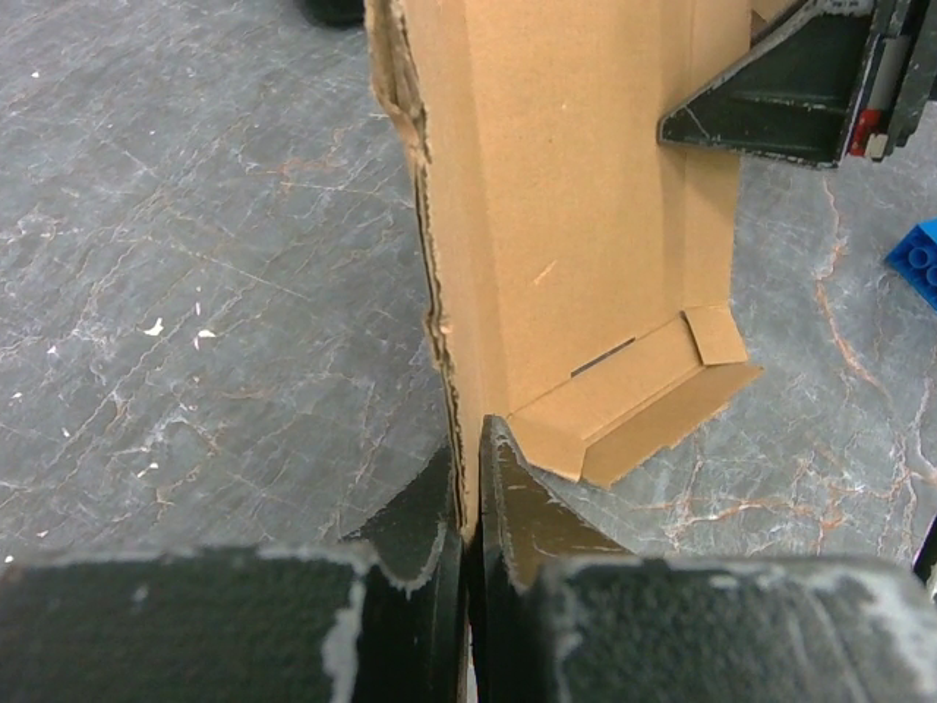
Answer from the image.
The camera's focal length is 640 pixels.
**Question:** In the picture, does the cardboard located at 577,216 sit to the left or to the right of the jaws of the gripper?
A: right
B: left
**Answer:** A

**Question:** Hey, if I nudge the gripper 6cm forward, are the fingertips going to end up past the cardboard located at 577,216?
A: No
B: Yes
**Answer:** A

